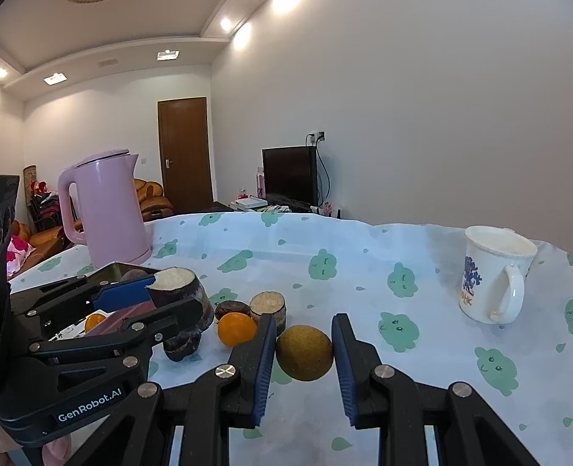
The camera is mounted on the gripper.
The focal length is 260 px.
In this picture, how far from the camera is the pink kettle near [107, 212], in inches? Return JSON.
Answer: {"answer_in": 15.9}
How far from the camera would you say the white printed mug near [494, 276] is, in inches? Return JSON.
Answer: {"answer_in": 8.2}
How much distance lies between the brown-green round fruit near [305, 353] and the white printed mug near [494, 276], point to point, in inches? Return JSON.
Answer: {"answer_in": 9.3}
